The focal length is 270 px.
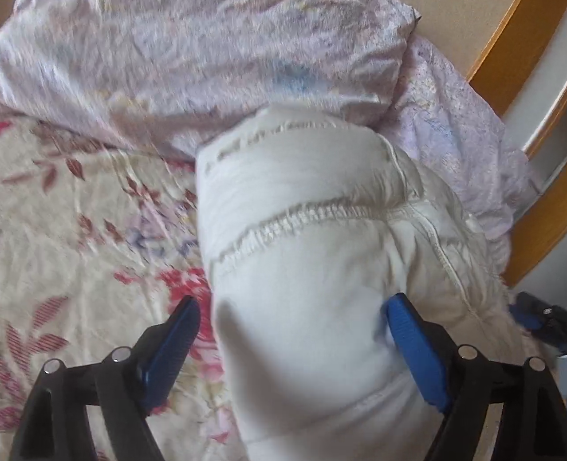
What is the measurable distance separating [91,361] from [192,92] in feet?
0.892

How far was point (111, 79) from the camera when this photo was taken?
0.738 ft

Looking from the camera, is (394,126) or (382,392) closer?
(382,392)

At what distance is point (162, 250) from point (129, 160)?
0.412ft

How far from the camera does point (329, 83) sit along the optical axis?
29.6 cm

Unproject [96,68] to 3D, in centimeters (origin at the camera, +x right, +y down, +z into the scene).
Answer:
(-21.6, -18.2, 21.4)

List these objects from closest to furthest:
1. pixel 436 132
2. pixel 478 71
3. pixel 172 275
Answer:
pixel 172 275, pixel 436 132, pixel 478 71

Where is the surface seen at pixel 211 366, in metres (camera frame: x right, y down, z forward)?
(-0.050, 0.093, 0.167)

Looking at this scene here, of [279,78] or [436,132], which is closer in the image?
[279,78]

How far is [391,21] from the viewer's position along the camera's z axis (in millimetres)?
292

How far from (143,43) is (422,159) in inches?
16.51

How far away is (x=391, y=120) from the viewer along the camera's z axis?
1.232ft

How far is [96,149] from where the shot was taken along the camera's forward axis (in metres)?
0.249

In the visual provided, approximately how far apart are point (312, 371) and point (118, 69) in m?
0.336

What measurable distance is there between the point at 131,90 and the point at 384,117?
0.354 metres

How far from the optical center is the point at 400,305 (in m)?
0.102

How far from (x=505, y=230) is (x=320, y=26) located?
1.929ft

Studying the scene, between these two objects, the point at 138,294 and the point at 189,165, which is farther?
the point at 189,165

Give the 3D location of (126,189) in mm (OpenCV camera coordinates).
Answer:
(-157, -40, 238)

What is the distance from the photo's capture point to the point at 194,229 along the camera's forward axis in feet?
0.807

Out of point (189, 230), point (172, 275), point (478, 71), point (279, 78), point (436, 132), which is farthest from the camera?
point (478, 71)

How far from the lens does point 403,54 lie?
334 mm

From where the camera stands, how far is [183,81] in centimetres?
25.9
